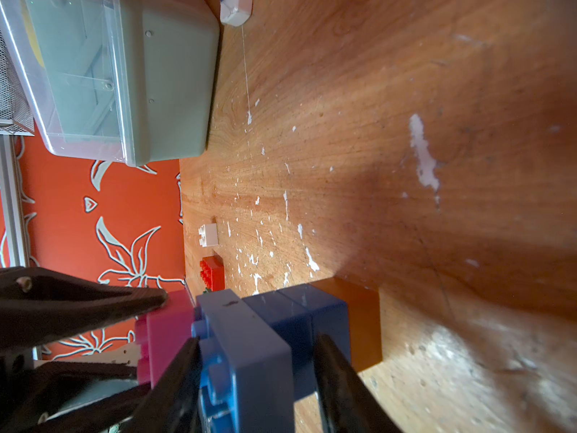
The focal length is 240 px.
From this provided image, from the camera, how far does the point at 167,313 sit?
11.1 cm

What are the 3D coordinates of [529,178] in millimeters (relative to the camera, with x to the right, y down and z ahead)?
(66, -10, 76)

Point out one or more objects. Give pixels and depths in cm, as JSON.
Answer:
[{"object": "brown brick", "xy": [364, 322], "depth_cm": 11.8}, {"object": "light blue brick", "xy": [246, 367], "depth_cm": 6.9}, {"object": "red brick", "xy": [213, 272], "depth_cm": 34.6}, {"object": "white brick", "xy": [207, 235], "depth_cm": 36.2}]

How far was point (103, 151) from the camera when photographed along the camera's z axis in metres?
0.307

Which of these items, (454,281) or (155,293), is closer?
(454,281)

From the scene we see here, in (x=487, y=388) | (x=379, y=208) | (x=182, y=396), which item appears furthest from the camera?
(x=379, y=208)

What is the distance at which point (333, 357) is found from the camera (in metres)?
0.083

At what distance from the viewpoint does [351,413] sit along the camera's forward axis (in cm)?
6.4

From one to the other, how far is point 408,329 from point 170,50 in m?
0.326

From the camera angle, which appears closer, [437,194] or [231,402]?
[231,402]

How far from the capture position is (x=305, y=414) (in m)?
0.185

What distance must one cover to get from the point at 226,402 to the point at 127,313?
0.070 meters

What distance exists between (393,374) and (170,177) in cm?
78.1

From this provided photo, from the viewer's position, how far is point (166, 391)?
6.4 cm

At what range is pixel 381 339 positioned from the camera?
0.400 feet

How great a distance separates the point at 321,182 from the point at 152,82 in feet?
0.837

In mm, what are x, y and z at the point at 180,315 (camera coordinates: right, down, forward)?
(-52, 44, 111)

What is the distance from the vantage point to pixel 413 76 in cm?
10.0
